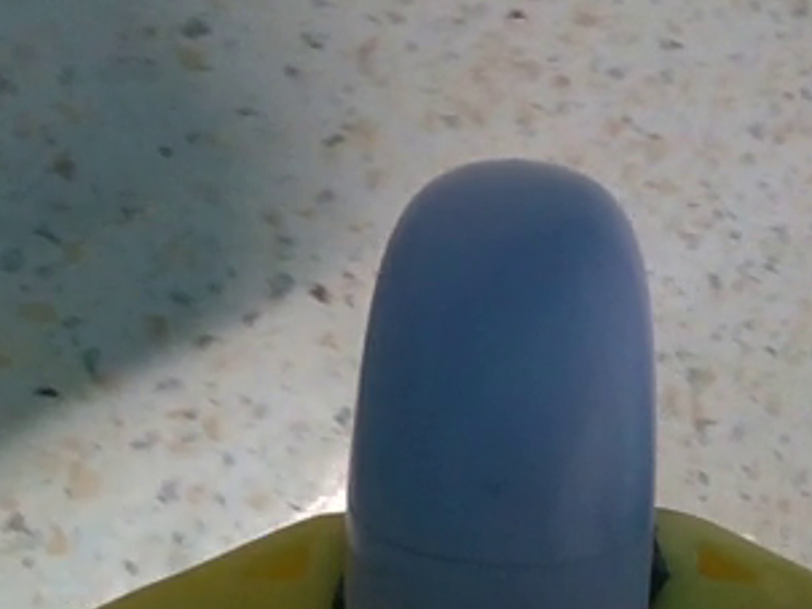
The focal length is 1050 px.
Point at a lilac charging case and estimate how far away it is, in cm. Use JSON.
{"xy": [502, 465], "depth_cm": 6.2}
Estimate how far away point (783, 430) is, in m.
0.189
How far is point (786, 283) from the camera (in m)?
0.187
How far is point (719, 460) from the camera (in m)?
0.179
